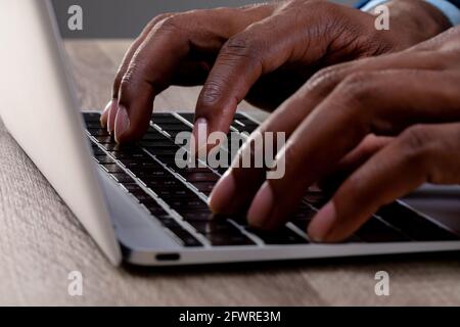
Q1. What's the depth of the keyboard key located at (279, 236) in this frame? In mm, please.
A1. It's 484 mm away.

